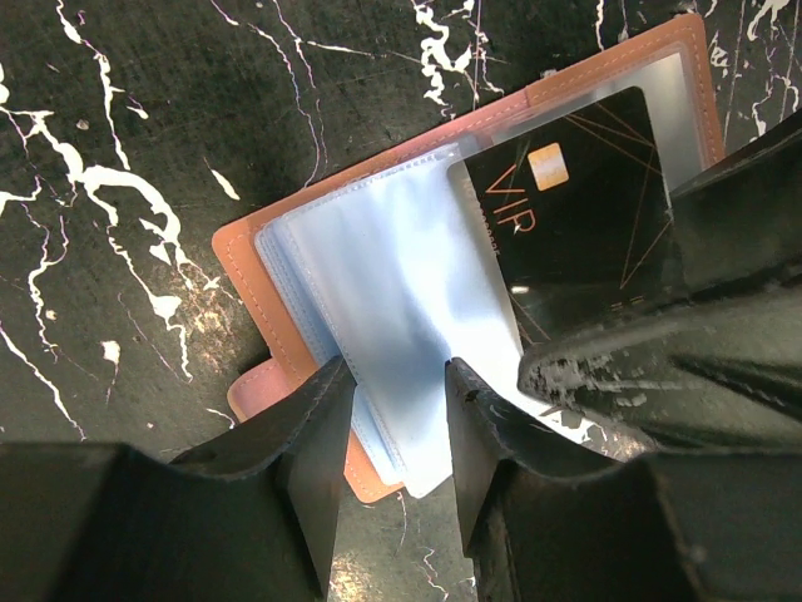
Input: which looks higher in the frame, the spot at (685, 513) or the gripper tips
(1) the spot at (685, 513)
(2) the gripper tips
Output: (2)
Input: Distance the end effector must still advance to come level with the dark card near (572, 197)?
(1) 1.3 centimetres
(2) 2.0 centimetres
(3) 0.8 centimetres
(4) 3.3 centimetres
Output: (4)
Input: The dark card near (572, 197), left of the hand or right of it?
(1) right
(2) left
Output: (1)
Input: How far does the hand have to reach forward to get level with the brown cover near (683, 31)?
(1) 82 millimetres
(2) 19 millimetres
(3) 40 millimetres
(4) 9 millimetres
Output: (1)
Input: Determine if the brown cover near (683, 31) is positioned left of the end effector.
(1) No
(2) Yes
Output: (1)
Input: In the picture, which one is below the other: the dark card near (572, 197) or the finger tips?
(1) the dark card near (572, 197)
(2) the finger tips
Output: (2)
